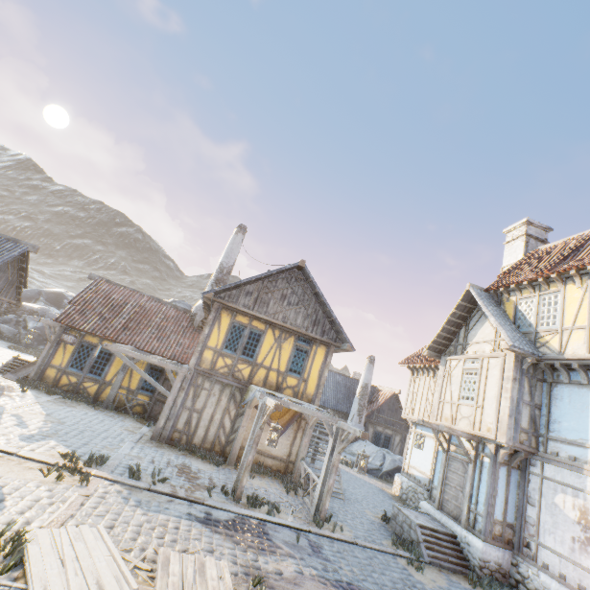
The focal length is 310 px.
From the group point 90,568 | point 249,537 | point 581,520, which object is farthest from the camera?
point 581,520

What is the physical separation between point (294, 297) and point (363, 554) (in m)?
9.21

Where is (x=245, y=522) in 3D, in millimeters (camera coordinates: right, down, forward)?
(-1291, 5845, 7908)

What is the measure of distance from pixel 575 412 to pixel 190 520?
11.3 meters

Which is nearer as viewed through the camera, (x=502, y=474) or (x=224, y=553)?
(x=224, y=553)

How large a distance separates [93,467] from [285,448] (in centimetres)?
729

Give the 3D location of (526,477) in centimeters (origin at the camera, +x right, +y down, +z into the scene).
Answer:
(747, 592, 1008)

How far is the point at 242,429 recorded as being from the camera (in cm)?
1237

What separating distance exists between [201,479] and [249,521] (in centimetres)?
245

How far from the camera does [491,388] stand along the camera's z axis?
1124 cm

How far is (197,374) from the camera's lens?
12723 mm

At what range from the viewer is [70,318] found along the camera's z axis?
1447cm

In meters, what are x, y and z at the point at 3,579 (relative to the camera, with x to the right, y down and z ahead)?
(-3.86, 3.78, 4.04)

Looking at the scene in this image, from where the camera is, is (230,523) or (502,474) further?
(502,474)

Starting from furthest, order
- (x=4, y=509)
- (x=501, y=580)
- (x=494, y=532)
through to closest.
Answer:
(x=494, y=532)
(x=501, y=580)
(x=4, y=509)

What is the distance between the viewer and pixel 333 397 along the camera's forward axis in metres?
25.7

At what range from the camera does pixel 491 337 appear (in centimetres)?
1237

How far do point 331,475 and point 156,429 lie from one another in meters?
6.92

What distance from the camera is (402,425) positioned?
2568 centimetres

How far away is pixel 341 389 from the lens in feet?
88.1

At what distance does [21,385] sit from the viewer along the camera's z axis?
13170 millimetres

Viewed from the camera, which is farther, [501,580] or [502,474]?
[502,474]

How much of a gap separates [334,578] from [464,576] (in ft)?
17.6
